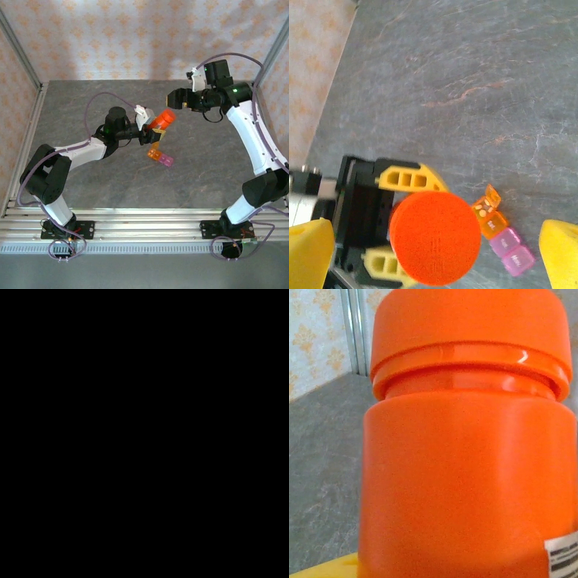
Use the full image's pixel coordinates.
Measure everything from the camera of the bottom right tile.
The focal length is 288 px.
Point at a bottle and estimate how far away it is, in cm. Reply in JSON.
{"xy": [470, 479], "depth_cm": 5.0}
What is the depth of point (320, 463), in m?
0.418
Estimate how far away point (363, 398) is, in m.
0.596
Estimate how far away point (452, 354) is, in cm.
5.4
